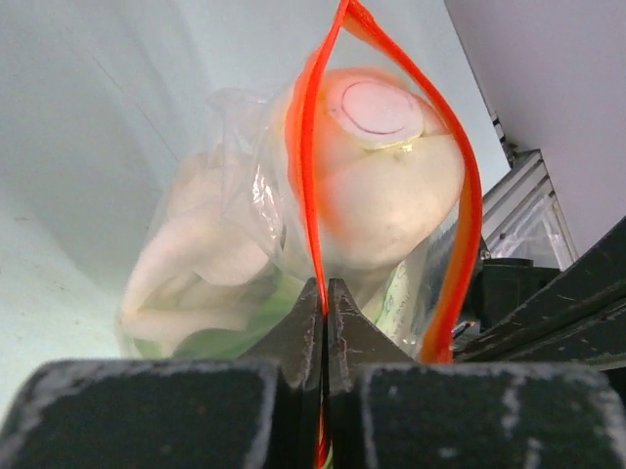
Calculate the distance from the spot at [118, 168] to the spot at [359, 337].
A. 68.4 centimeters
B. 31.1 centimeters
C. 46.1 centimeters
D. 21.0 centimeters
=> B
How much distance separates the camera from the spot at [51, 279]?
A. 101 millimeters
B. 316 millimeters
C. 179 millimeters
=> B
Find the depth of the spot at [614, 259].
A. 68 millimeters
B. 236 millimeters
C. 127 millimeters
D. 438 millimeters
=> C
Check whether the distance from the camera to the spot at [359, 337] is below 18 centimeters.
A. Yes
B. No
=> A
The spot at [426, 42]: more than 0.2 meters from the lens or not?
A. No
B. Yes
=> B
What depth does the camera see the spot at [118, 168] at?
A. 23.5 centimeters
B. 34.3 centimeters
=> B
